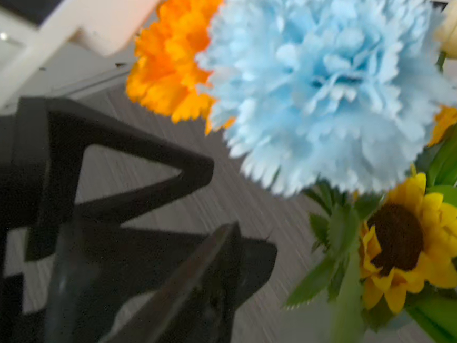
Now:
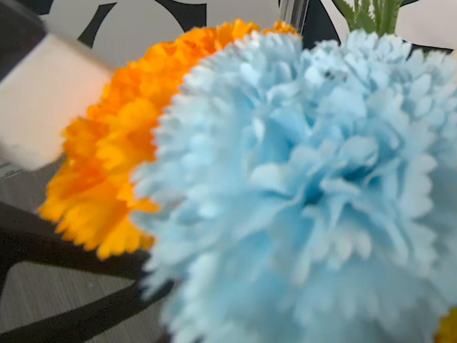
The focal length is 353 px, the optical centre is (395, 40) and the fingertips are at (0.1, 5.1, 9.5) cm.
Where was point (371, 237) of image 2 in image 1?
[357, 92]
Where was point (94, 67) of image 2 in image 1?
out of view
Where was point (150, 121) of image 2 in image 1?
[202, 26]
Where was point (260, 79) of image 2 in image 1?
out of view
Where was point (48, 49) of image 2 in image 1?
out of view
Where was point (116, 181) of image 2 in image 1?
[180, 70]
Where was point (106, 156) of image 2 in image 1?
[172, 51]
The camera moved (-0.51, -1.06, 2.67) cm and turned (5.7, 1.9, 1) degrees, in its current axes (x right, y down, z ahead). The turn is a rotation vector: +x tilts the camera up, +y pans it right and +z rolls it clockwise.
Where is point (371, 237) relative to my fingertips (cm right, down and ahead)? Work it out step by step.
Match in image 1: (357, 92)
Lens distortion: small
Corrected for the turn = (357, 92) rotated by (-5.7, -1.9, -1) degrees = (345, 130)
Parallax in y = 130 - 237 = -107 px
Pixels from centre = 130 - 40 = 90 px
Depth = (focal length × move down - pixels from centre × move ahead) / parallax = (353 × (-1.06) - 90 × 2.67) / (-107) = (-374.18 - 240.3) / (-107) = -614.48 / (-107) = 5.7 cm
Right of the camera ≈ -0.4 cm
Down from the camera ≈ 3.0 cm
From the fingertips = (right, down, depth) - fingertips = (-0.4, 3.0, 5.7) - (0.1, 5.1, 9.5) = (-0.5, -2.1, -3.8) cm
Would closing now pinch that exact spot? no
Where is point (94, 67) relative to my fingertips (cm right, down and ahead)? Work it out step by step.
Match in image 1: out of view, so can't triangulate
Estimated depth ≈ 9.4 cm
Right of the camera = (x - centre x) × depth / focal length = (94 - 395) × 9.4 / 353 = -8.0 cm
Down from the camera = (y - centre y) × depth / focal length = (67 - 40) × 9.4 / 353 = 0.7 cm
From the fingertips = (right, down, depth) - fingertips = (-8.0, 0.7, 9.4) - (0.1, 5.1, 9.5) = (-8.1, -4.4, -0.1) cm
Would closing now pinch that exact spot? no
